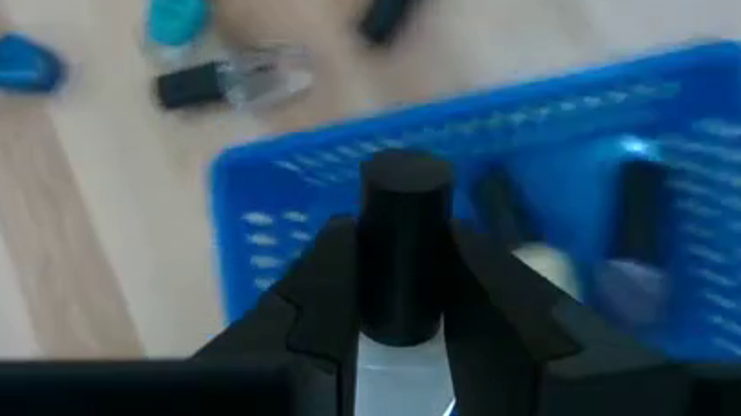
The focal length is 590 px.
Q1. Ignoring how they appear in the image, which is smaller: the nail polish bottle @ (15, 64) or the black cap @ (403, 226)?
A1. black cap

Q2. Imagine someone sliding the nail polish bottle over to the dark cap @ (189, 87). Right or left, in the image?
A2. right

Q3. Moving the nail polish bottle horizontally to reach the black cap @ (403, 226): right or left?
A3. right

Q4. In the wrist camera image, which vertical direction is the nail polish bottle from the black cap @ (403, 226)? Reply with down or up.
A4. up

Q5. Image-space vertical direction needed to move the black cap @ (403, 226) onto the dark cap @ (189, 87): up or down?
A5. up

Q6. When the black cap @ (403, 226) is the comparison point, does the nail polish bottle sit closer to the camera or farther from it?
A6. farther

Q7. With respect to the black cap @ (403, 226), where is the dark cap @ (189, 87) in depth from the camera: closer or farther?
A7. farther

